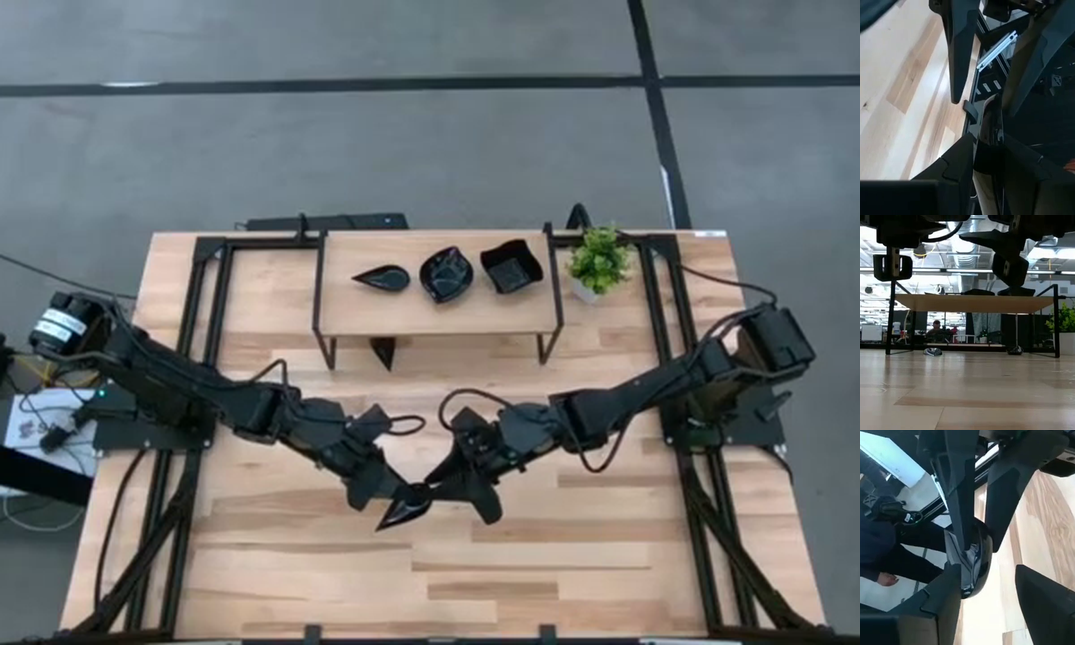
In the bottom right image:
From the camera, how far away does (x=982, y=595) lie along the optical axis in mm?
341

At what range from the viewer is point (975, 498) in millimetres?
544

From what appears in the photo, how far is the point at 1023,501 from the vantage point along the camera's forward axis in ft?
1.29

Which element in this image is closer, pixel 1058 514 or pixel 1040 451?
pixel 1040 451

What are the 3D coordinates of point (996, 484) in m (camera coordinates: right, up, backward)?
(0.020, 0.036, -0.136)

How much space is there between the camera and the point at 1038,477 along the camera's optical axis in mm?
401

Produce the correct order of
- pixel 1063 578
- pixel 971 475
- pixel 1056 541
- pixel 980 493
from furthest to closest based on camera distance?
pixel 980 493 > pixel 1056 541 > pixel 1063 578 > pixel 971 475

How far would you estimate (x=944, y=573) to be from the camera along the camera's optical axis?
3.57 inches

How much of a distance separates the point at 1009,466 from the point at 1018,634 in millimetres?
220

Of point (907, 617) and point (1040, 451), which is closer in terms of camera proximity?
point (907, 617)

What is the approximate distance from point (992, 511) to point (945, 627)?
0.08 metres

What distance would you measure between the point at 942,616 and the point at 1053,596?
38mm

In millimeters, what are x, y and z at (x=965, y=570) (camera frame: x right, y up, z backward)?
(-1, -21, -129)

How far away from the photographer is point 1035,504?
36.5 cm

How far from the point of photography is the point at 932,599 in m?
0.07

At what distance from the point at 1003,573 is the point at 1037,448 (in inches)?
9.43

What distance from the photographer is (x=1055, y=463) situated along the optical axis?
0.572 feet

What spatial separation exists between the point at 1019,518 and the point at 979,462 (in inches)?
9.69

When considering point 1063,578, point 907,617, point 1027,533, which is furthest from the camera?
point 1027,533

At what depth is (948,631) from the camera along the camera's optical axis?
0.07 m

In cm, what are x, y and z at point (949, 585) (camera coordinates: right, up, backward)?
(-0.7, -1.9, -7.8)

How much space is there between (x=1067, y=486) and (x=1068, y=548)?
0.12 m

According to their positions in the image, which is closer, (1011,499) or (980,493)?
(1011,499)
